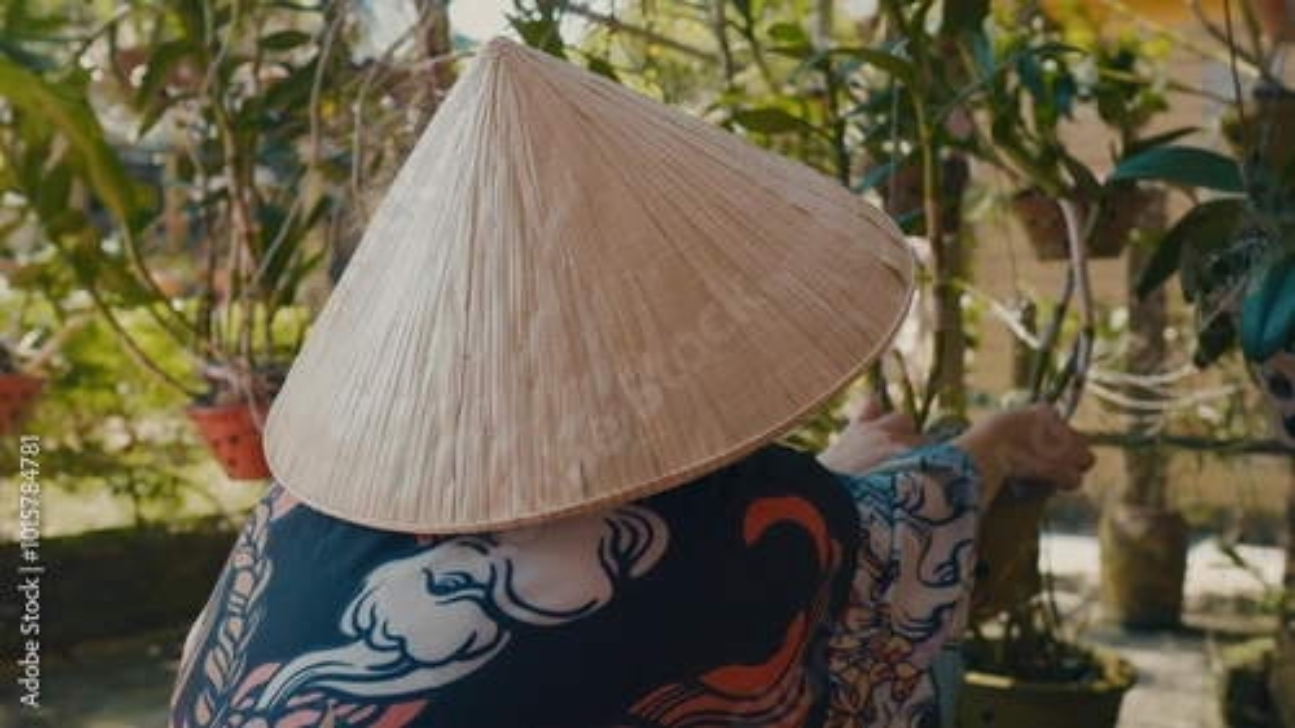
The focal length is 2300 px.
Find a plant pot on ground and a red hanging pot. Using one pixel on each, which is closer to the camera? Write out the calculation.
Plant pot on ground: at (1143, 566), depth ≈ 412.8 cm
Red hanging pot: at (234, 439), depth ≈ 261.6 cm
Depths: 261.6 < 412.8
Answer: red hanging pot
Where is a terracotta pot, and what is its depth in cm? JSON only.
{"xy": [1045, 698], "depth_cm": 256.2}
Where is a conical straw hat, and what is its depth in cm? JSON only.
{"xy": [576, 309], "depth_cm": 159.1}
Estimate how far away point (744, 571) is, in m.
1.639
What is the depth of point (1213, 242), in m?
2.146
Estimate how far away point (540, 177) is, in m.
1.618
